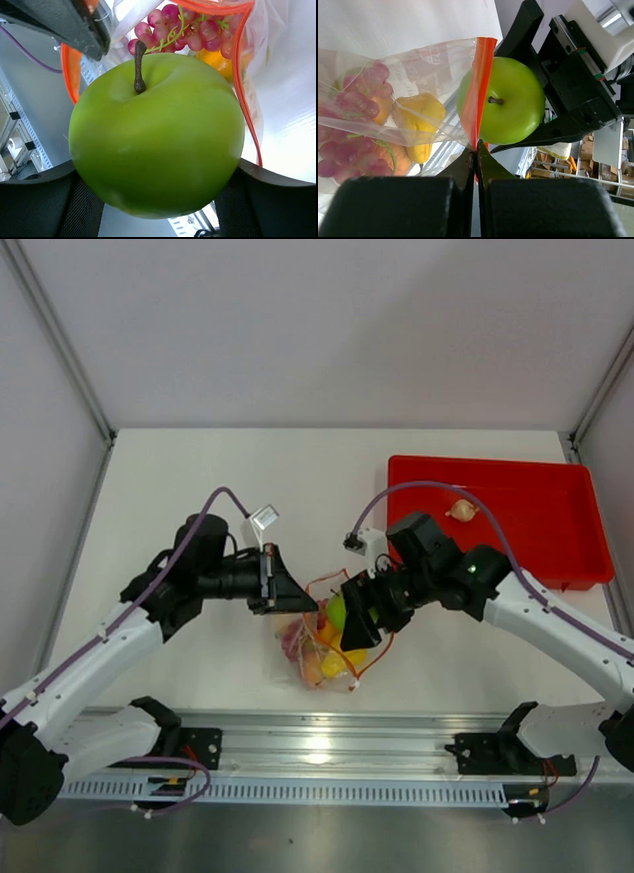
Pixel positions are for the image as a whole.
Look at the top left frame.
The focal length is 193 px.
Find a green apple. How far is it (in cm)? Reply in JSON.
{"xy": [158, 133], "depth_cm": 7.2}
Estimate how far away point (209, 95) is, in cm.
8.2
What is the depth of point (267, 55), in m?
0.26
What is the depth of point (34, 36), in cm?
52.0
